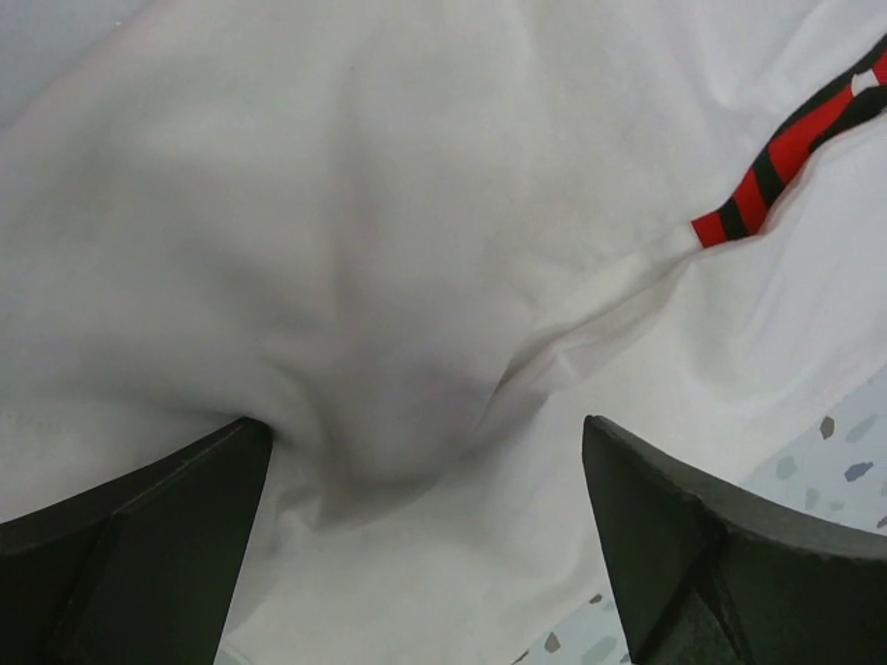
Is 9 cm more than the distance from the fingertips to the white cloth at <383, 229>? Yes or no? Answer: yes
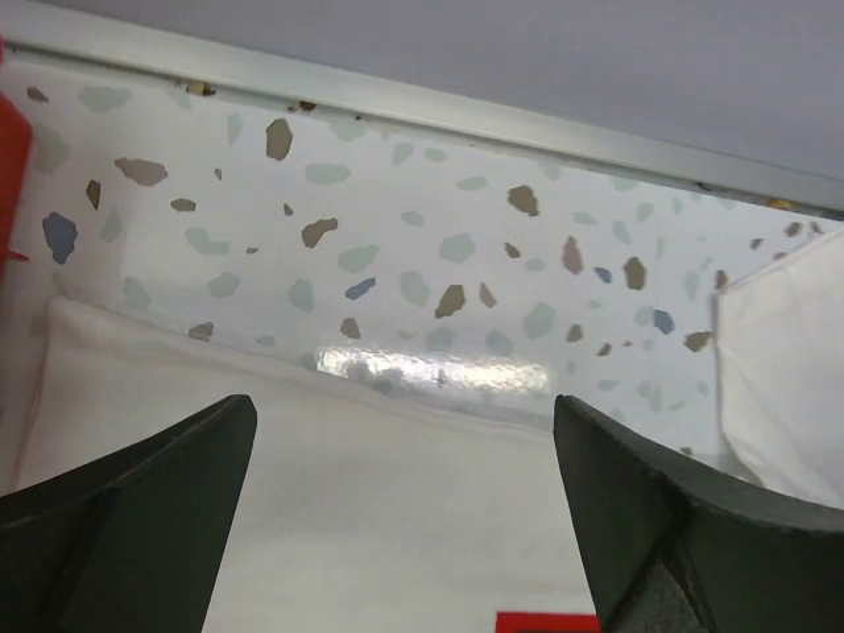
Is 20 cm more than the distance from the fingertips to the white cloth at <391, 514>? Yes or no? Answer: yes
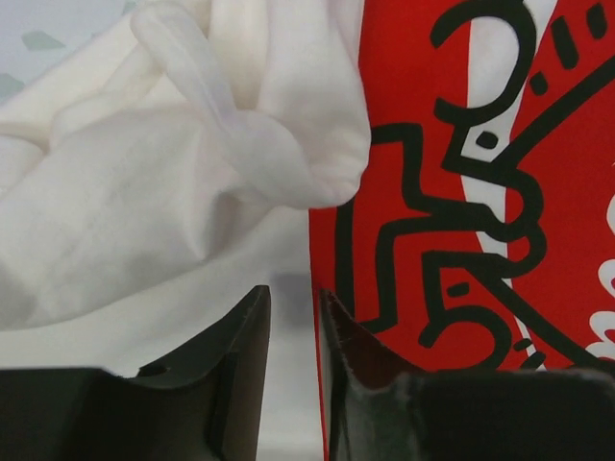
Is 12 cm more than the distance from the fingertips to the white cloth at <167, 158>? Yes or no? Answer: yes
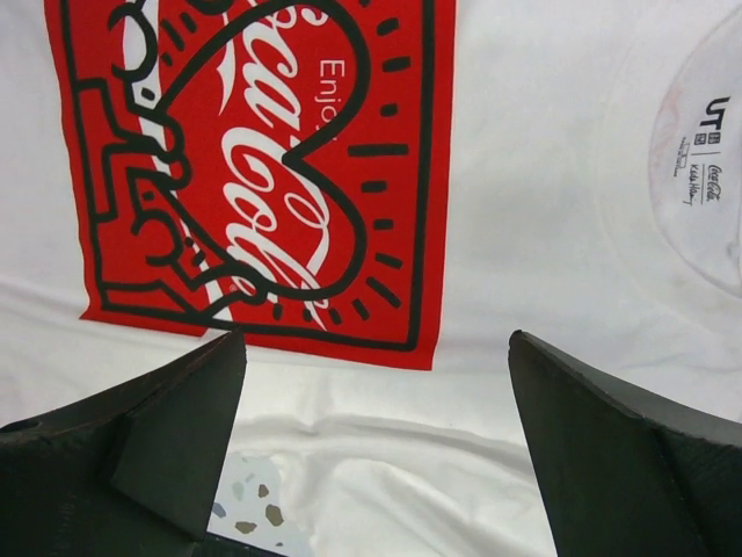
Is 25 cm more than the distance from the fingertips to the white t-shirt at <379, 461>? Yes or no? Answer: yes
